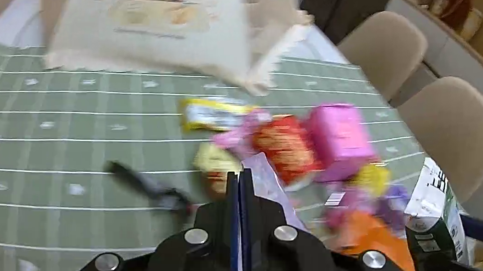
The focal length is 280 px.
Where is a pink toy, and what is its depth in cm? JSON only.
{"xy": [343, 149], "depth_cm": 33.7}
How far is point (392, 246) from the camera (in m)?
0.281
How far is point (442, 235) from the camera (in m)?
0.135
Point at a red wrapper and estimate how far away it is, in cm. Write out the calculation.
Position in the image: (282, 139)
Endpoints: (270, 121), (302, 177)
Span in the image = sqrt((302 - 270)^2 + (177 - 121)^2) = 64 px
Physical span ≈ 8.0 cm
Distance = focal length * physical span / span in the image = 280 * 8.0 / 64 = 35.0 cm
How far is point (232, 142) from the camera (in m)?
0.360
